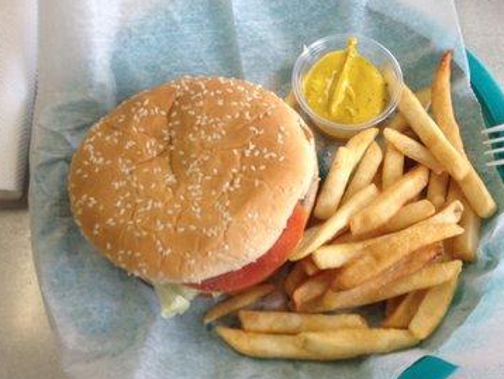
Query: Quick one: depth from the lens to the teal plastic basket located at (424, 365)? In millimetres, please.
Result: around 482 mm
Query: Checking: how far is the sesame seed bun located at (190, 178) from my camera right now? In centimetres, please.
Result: around 49.1 cm
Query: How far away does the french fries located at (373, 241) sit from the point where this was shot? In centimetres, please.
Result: around 49.7 cm
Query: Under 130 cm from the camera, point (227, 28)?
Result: yes
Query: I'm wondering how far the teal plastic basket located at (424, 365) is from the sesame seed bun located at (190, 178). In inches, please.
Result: around 5.5 in
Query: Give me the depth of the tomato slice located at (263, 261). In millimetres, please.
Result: around 499 mm
